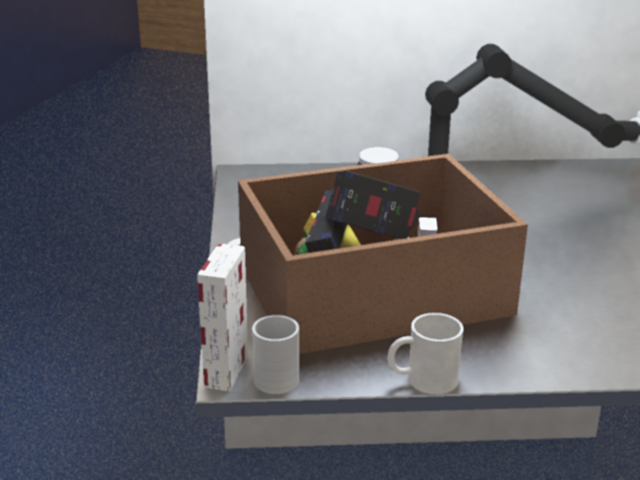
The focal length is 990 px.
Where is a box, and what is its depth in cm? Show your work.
Position in the image: (372, 205)
Opposite edges: (332, 193), (413, 216)
Size in pixels = √((413 - 332)² + (216 - 193)²) = 84 px
True size ≈ 13.5 cm
Depth = focal length · true size / size in pixels = 990 · 13.5 / 84 = 159.1 cm
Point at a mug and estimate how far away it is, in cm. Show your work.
Position in the image: (431, 355)
Opposite edges: (421, 391), (428, 314)
Size in pixels = √((428 - 421)² + (391 - 314)²) = 77 px
True size ≈ 11.5 cm
Depth = focal length · true size / size in pixels = 990 · 11.5 / 77 = 147.9 cm
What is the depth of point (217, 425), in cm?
264.9
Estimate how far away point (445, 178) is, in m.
1.818
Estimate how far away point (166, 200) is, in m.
3.879
